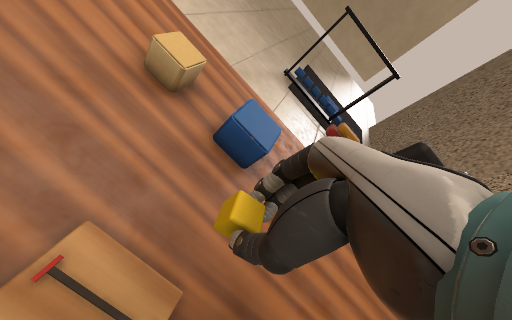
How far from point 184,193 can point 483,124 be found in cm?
346.8

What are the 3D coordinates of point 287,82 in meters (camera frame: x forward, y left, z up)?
(2.656, -0.414, 1.018)

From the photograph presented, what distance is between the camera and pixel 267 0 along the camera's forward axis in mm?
3849

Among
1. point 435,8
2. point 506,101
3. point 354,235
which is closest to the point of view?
point 354,235

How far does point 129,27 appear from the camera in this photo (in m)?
0.370

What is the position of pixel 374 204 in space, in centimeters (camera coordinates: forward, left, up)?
(6.2, -3.7, -1.4)

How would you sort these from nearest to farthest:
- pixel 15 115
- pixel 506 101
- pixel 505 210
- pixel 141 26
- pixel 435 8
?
pixel 505 210 < pixel 15 115 < pixel 141 26 < pixel 506 101 < pixel 435 8

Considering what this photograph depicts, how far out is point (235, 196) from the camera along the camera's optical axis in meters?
0.168

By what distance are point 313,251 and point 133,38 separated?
452 millimetres

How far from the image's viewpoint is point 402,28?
5866 millimetres

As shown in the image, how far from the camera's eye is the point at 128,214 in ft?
0.781

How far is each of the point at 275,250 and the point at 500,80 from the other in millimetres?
4230

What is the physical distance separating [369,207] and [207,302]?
26.3 centimetres

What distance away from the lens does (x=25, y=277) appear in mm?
164

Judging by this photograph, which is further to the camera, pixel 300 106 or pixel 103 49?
pixel 300 106

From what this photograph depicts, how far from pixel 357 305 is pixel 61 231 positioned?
0.514 metres

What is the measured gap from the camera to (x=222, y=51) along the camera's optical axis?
1979 millimetres

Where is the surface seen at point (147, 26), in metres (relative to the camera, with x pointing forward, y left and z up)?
(0.401, 0.215, 0.265)

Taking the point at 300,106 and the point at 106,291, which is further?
the point at 300,106

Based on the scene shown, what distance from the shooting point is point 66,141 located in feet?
0.762

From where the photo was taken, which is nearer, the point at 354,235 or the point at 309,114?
the point at 354,235

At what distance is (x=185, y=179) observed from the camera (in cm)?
30.4

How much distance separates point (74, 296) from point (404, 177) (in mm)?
259
